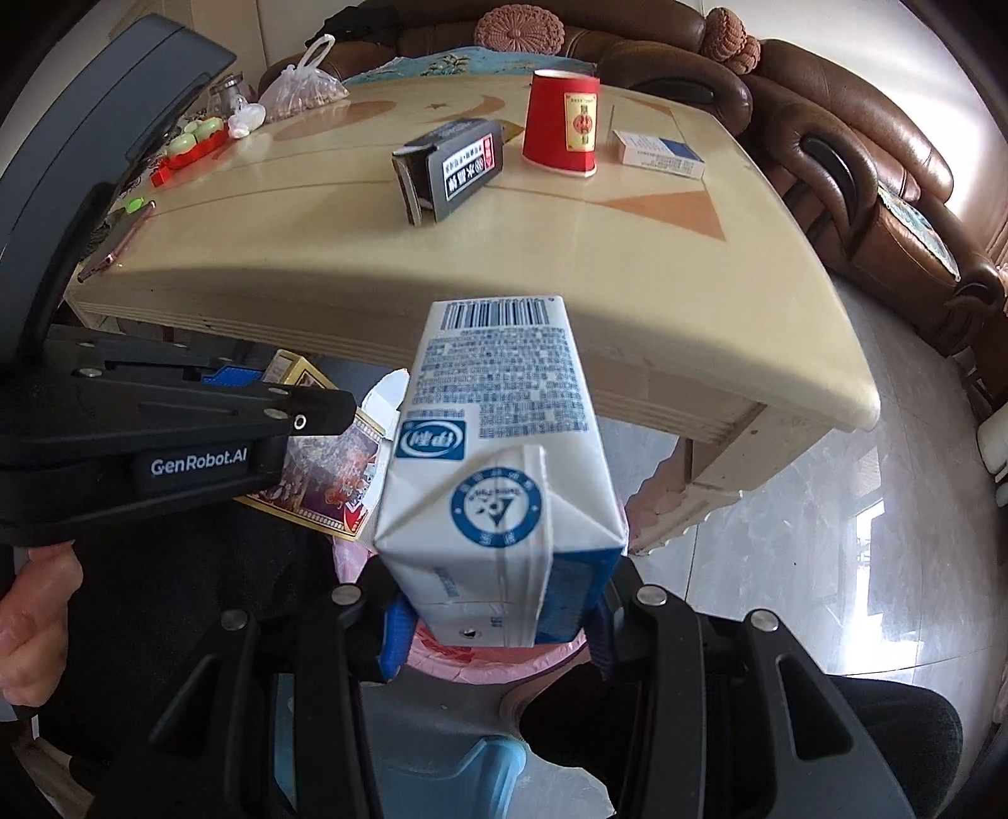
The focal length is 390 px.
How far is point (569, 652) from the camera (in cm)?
26.8
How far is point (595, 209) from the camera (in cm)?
23.6
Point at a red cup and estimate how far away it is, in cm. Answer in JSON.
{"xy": [561, 118], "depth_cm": 22.6}
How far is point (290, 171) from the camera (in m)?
0.303
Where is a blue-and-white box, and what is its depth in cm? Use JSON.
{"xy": [502, 527], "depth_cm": 6.0}
